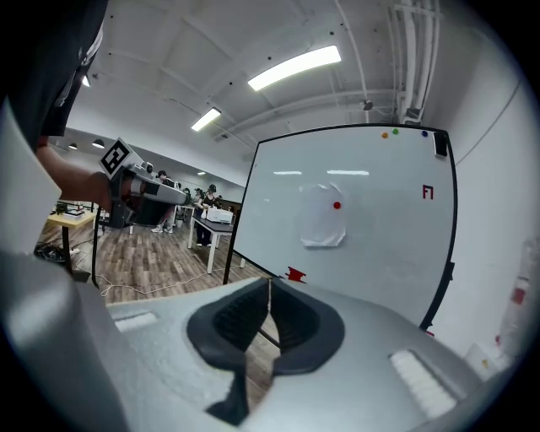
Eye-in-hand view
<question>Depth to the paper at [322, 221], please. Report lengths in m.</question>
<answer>0.574</answer>
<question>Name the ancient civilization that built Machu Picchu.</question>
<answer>Machu Picchu was built by the Inca civilization.</answer>
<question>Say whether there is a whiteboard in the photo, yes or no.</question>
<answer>Yes, there is a large whiteboard in the photo.</answer>
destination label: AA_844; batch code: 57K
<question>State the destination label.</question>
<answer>AA_844</answer>
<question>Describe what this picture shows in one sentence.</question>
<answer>A fisheye view past a gripper's dark fingers shows a whiteboard with a white sheet on it, in a room with a wood-look floor, tables and people in the background.</answer>
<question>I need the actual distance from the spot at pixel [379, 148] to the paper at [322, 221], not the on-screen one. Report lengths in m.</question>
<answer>0.448</answer>
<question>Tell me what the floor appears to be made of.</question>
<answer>The floor looks like wood or wood-effect planks.</answer>
